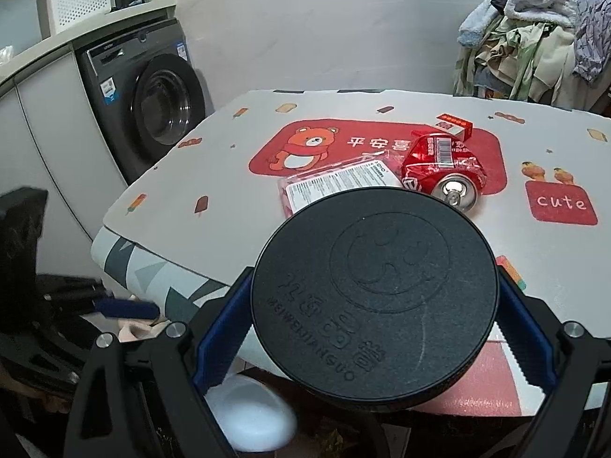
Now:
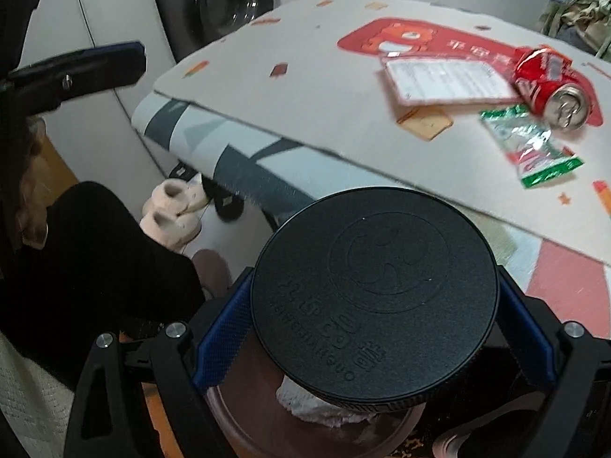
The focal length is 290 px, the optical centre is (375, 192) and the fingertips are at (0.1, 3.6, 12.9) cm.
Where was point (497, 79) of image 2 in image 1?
[388, 178]
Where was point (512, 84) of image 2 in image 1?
[401, 182]
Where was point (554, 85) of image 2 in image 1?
[435, 178]
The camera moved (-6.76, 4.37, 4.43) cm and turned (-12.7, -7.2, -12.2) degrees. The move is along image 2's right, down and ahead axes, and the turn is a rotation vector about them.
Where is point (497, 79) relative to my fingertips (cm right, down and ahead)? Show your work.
Match in image 1: (388, 178)
Lens distortion: too large to triangulate
Depth by eye ~ 28.7 cm
Right of the camera ~ 13.7 cm
Down from the camera ~ -12.7 cm
From the fingertips = (right, down, depth) - fingertips = (13.7, -12.7, 28.7) - (0.1, 3.6, 12.9) = (13.6, -16.3, 15.8) cm
Between the fingers? no
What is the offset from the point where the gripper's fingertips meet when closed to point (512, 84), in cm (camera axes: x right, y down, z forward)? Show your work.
Match in image 1: (401, 182)
Lens distortion: too large to triangulate
Depth by eye ~ 28.4 cm
Right of the camera ~ 15.5 cm
Down from the camera ~ -12.1 cm
From the fingertips = (right, down, depth) - fingertips = (15.5, -12.1, 28.4) - (0.1, 3.6, 12.9) = (15.4, -15.7, 15.5) cm
Between the fingers? no
